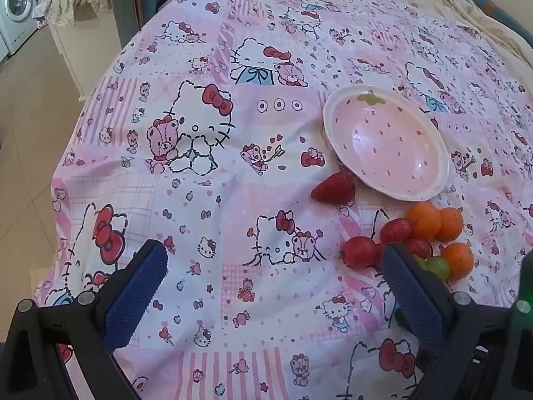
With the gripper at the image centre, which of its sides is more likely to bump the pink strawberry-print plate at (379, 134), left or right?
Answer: Right
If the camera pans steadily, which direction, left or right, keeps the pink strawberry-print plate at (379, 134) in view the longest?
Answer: Right
